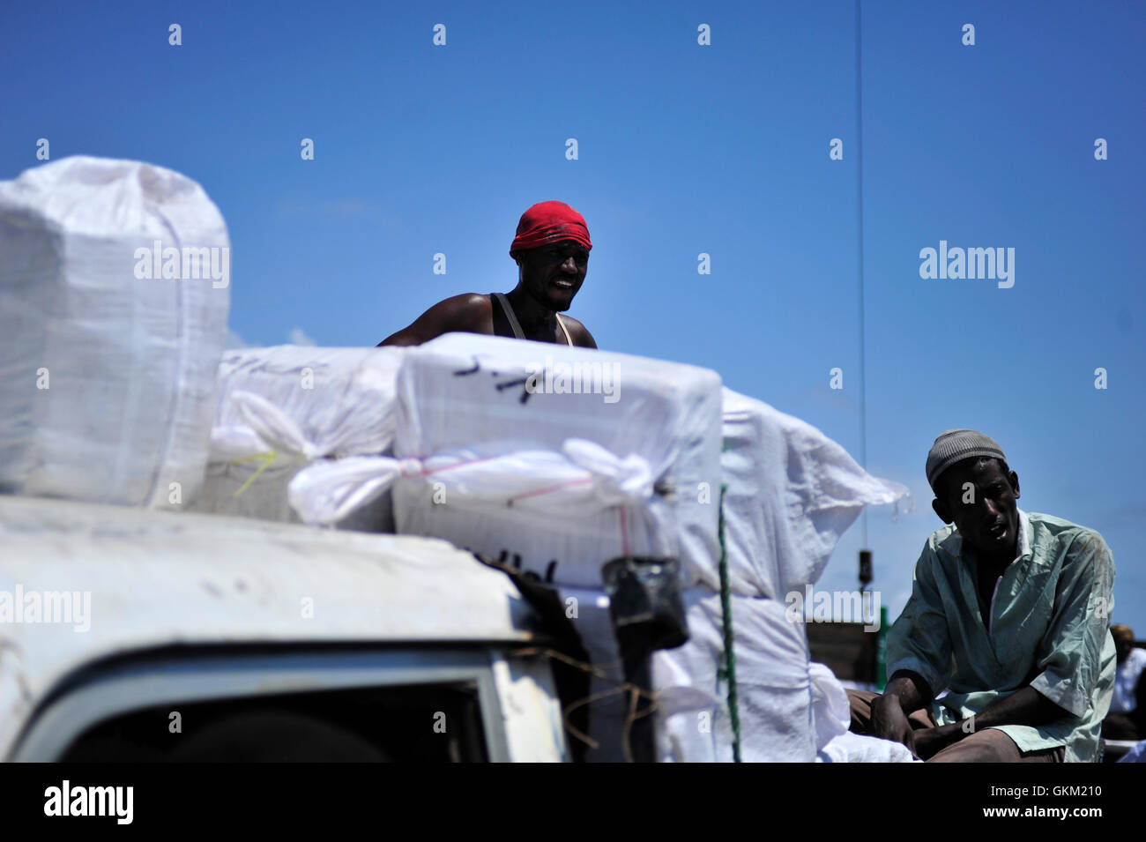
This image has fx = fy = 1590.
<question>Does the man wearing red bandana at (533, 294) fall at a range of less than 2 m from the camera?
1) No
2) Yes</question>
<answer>1)</answer>
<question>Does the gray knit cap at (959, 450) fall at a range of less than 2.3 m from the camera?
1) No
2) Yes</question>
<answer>1)</answer>
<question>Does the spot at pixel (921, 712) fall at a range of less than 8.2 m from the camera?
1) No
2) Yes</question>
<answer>2)</answer>
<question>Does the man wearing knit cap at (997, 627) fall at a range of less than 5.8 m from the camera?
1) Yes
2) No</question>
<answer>1)</answer>
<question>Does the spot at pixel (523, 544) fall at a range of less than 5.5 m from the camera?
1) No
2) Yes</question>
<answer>2)</answer>
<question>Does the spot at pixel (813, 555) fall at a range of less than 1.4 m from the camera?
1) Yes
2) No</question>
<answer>2)</answer>
